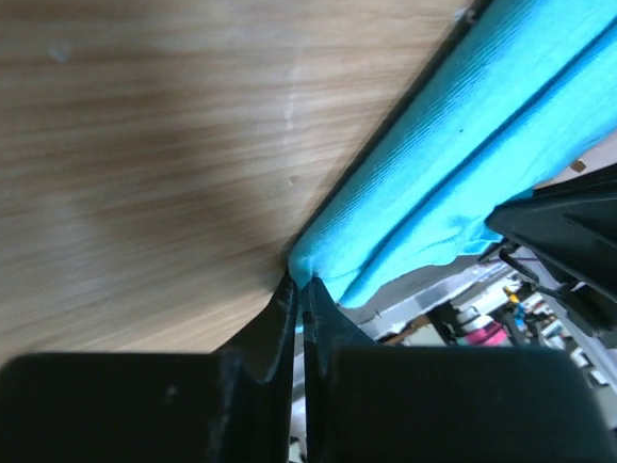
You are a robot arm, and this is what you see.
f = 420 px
I want the depth gap: how far behind the spot at pixel column 173, row 244 is the spot at pixel column 196, row 297?
approx. 33 mm

Of the spot at pixel column 528, row 222 and the spot at pixel column 510, row 47, which lies nearer to the camera?
the spot at pixel column 510, row 47

At what distance from the camera does the spot at pixel column 126, row 271 appear?
approx. 83 mm

Give me the range from the camera to the spot at pixel column 183, row 204.
approx. 73 mm

Depth of the spot at pixel column 193, row 282 from the viewer?
approx. 107 mm

Distance of the spot at pixel column 183, row 204 relative to the spot at pixel column 126, row 271?
approx. 22 mm

Measure the spot at pixel column 173, row 244 to the spot at pixel column 193, row 282, straight line.
approx. 25 mm

